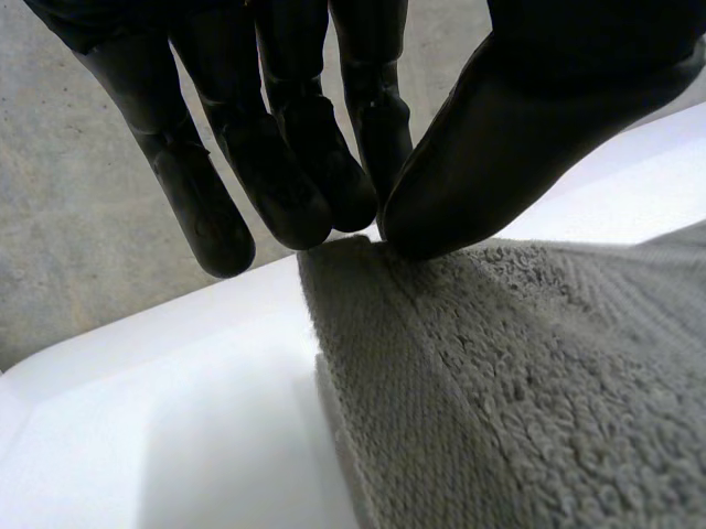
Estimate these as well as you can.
I want to know how far pixel (157, 241) is from the camera.
A. 91.0 cm
B. 49.4 cm
B.

At what distance from the camera does pixel (638, 150) appear?
A. 22.1 cm
B. 61.4 cm
C. 36.8 cm
D. 13.3 cm
B.

What is the depth value of pixel (185, 244)?
A. 13.8 cm
B. 26.5 cm
C. 7.2 cm
D. 50.6 cm
D.

Is pixel (107, 272) more distant from the camera than 20 cm?
A. No
B. Yes
B.

Estimate how far from the lens pixel (146, 280) is.
A. 145.5 cm
B. 29.2 cm
C. 85.2 cm
D. 49.8 cm
D.

